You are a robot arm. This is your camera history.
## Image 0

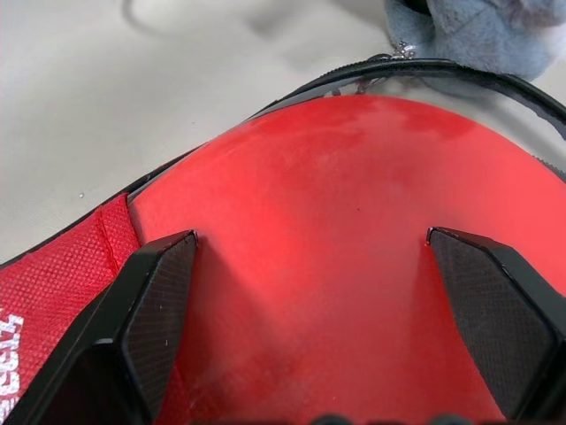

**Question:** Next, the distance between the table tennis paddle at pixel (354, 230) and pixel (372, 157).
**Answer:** The estimated distance from pixel (372, 157) to the table tennis paddle at pixel (354, 230) is 28 millimetres.

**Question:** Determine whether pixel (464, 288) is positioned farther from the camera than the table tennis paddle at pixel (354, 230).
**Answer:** no

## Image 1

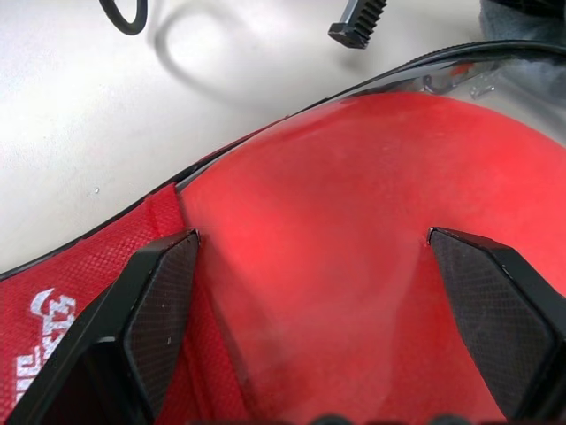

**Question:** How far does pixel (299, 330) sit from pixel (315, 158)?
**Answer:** The distance of pixel (315, 158) from pixel (299, 330) is about 53 millimetres.

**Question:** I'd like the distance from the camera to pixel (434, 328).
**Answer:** The image puts pixel (434, 328) at a depth of 94 millimetres.

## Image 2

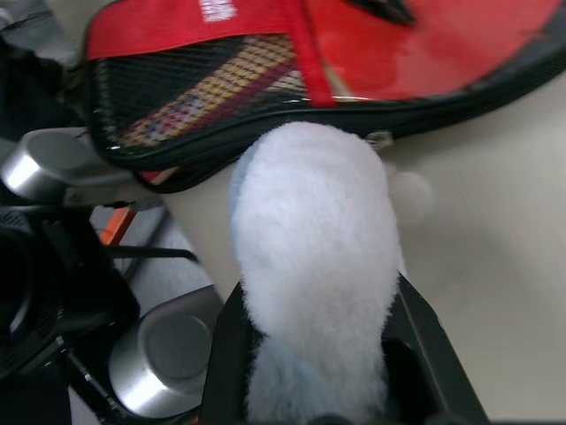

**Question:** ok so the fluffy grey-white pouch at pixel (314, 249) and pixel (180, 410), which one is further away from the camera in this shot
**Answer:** Comparing pixel (180, 410) and the fluffy grey-white pouch at pixel (314, 249), the more distant object is pixel (180, 410).

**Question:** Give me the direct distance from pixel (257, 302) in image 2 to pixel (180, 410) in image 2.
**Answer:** Measured point to point, pixel (257, 302) in image 2 and pixel (180, 410) in image 2 are 270 millimetres apart.

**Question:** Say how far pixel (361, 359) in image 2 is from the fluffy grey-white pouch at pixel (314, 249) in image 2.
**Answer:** Between pixel (361, 359) in image 2 and the fluffy grey-white pouch at pixel (314, 249) in image 2, the distance is 20 millimetres.

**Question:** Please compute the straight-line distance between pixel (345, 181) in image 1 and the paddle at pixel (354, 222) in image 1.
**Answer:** The direct distance between pixel (345, 181) in image 1 and the paddle at pixel (354, 222) in image 1 works out to 14 millimetres.

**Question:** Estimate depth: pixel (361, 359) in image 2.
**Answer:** Measured from the camera, pixel (361, 359) in image 2 is 58 millimetres away.

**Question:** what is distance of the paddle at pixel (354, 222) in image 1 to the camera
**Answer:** The camera sees the paddle at pixel (354, 222) in image 1 at a depth of 104 millimetres.

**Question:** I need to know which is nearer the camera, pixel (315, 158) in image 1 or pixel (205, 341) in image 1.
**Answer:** Looking at pixel (315, 158) in image 1 and pixel (205, 341) in image 1, what sits nearer the lens is pixel (205, 341) in image 1.

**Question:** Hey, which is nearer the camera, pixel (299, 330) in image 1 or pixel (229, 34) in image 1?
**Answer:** Of pixel (299, 330) in image 1 and pixel (229, 34) in image 1, the shallower in depth is pixel (299, 330) in image 1.

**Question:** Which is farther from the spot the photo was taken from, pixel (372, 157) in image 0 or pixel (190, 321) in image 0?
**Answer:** Of pixel (372, 157) in image 0 and pixel (190, 321) in image 0, the camera is farther from pixel (372, 157) in image 0.

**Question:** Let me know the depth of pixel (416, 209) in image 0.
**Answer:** The distance between the lens and pixel (416, 209) in image 0 is 107 millimetres.

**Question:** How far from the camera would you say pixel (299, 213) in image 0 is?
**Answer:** From the lens, pixel (299, 213) in image 0 is about 105 millimetres away.

